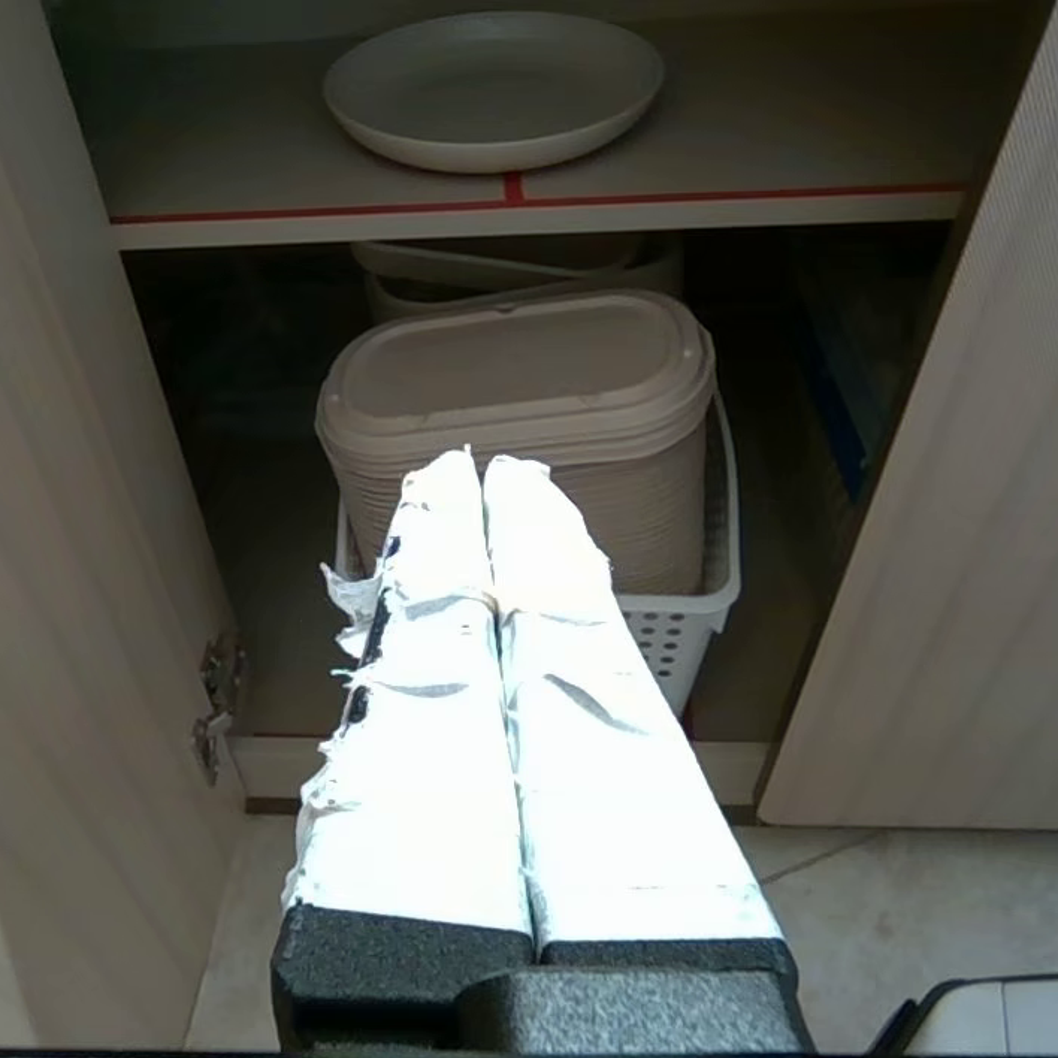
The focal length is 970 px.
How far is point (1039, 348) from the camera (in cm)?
41.8
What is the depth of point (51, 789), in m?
0.468
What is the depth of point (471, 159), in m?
0.522
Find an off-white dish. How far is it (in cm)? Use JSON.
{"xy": [492, 85], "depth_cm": 60.7}
